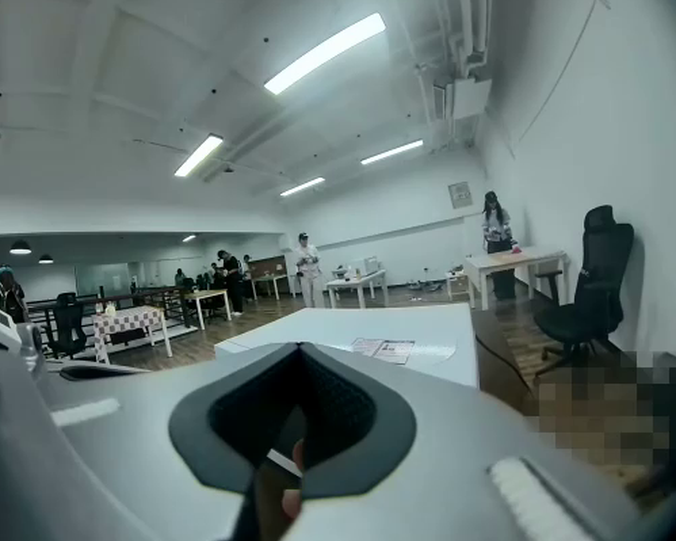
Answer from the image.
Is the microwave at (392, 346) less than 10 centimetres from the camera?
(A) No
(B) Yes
A
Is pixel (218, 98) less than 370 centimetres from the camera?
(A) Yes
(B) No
A
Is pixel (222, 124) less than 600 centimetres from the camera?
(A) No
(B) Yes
B
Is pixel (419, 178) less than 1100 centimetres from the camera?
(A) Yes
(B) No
A
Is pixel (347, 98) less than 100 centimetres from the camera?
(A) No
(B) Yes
A
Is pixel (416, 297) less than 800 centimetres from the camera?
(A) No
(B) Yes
B
